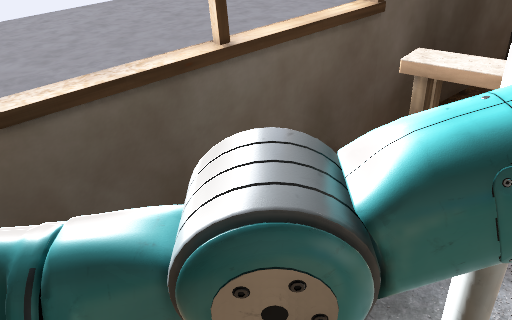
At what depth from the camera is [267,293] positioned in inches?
7.61

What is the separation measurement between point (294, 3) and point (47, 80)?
11.550ft

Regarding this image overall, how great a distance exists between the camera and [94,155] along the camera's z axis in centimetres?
148.7

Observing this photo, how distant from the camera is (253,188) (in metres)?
0.20

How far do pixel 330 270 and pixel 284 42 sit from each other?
5.697ft

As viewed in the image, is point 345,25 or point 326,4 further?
point 326,4

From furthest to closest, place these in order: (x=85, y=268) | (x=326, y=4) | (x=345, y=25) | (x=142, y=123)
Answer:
(x=326, y=4) → (x=345, y=25) → (x=142, y=123) → (x=85, y=268)

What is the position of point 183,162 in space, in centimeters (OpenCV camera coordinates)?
(-30.0, 1.0, 174.2)

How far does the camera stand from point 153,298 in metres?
0.23

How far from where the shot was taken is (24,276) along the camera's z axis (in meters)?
0.23

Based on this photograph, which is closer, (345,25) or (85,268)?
(85,268)

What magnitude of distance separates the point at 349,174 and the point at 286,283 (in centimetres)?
6.7

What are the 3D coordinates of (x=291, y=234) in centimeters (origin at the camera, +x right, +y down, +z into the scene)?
(1.5, 3.2, 18.2)

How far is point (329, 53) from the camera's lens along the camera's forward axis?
2.03m

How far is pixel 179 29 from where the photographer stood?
5.12m

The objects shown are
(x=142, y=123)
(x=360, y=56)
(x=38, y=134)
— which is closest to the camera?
(x=38, y=134)

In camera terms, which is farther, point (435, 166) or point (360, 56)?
point (360, 56)

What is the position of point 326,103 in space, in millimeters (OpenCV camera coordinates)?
(362, -290, 2163)

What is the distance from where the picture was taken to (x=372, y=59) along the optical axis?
2.26 meters

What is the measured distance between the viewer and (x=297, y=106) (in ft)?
6.68

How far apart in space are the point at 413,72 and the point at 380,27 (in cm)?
67.7

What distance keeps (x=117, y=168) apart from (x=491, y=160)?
151.2cm
